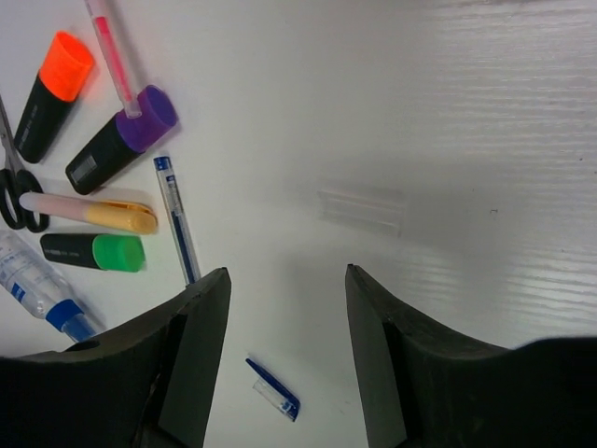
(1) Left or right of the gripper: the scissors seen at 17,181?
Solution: left
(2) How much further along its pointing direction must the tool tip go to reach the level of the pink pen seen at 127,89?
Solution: about 10.3 centimetres
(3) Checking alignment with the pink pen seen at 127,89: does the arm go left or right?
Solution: left
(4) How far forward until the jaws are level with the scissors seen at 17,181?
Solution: about 13.5 centimetres
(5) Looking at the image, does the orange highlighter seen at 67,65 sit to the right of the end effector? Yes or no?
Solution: no
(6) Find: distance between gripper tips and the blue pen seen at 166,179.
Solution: about 12.0 centimetres
